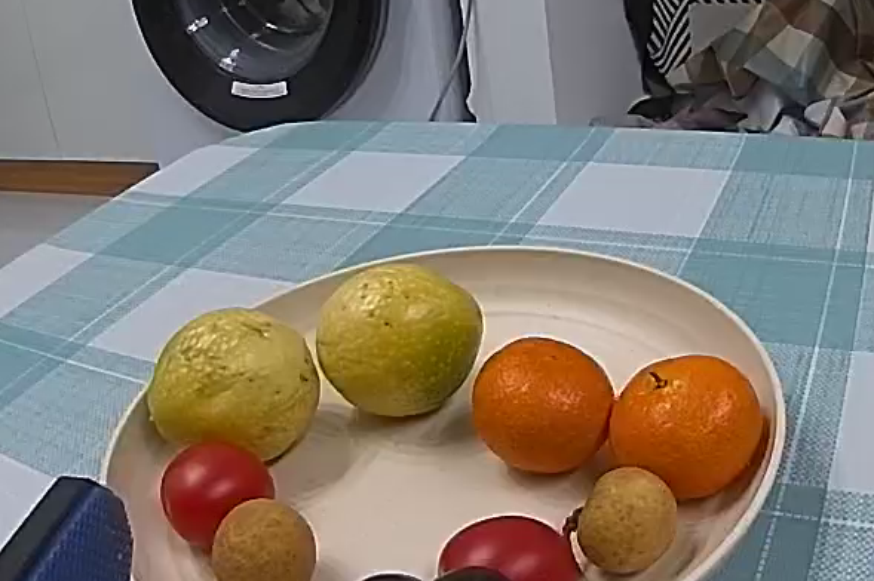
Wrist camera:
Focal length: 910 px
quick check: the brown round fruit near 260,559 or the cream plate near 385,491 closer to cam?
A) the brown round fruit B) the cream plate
A) the brown round fruit
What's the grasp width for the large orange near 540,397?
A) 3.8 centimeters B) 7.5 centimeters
A) 3.8 centimeters
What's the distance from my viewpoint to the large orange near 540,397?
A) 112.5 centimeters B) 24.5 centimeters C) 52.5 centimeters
B) 24.5 centimeters
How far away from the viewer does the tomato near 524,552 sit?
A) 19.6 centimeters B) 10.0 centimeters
A) 19.6 centimeters
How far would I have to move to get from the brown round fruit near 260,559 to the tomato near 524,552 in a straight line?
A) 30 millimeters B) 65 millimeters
B) 65 millimeters
